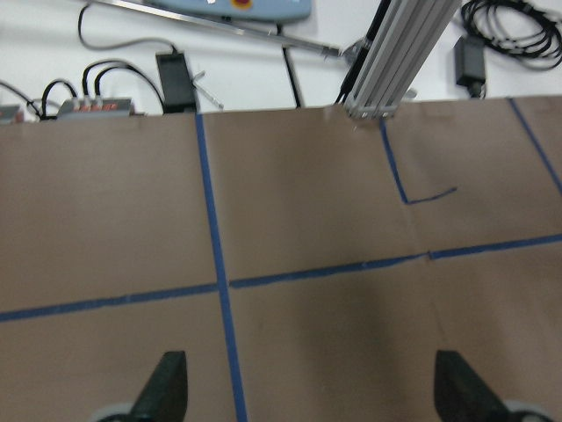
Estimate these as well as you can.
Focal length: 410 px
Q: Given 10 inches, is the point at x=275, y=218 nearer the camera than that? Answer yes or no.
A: no
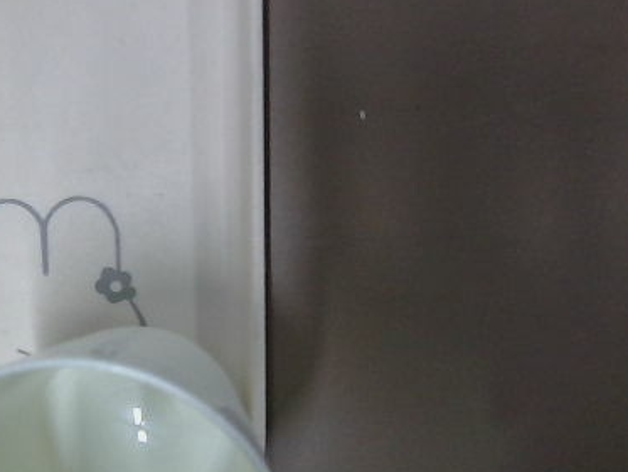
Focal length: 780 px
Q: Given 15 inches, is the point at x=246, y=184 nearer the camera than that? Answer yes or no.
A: yes
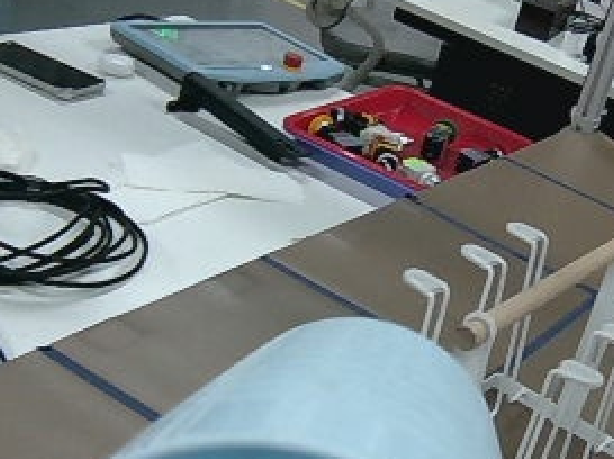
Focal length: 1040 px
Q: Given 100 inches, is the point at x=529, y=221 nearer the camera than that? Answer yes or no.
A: yes
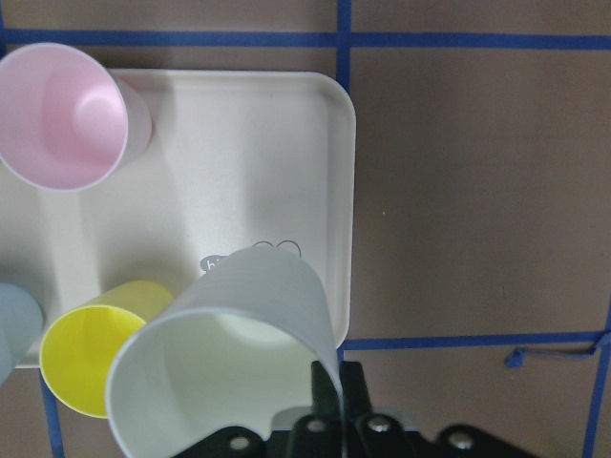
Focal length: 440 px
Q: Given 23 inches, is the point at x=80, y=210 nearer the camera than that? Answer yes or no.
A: yes
